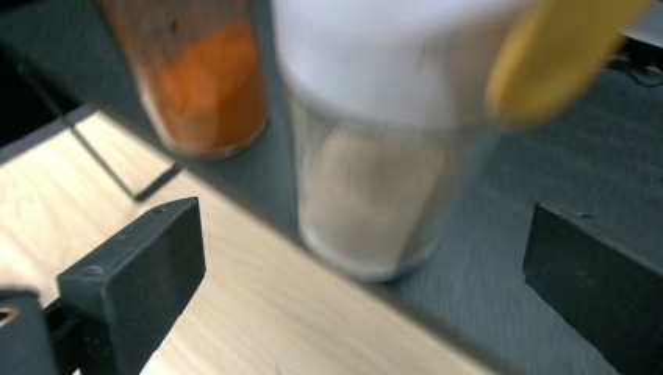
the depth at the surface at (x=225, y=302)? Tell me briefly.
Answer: The depth is 0.375 metres.
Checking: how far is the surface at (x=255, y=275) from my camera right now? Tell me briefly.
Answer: I'd say 0.397 metres.
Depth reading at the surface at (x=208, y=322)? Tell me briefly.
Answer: Roughly 0.362 metres from the viewpoint.
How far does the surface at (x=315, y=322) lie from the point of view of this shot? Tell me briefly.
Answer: Depth: 0.367 metres.
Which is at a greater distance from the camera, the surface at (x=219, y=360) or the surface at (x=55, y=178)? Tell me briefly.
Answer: That's the surface at (x=55, y=178).
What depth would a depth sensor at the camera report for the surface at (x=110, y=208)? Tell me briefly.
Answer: Approximately 0.425 metres.
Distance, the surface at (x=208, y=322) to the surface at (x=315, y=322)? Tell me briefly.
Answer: I'd say 0.113 metres.
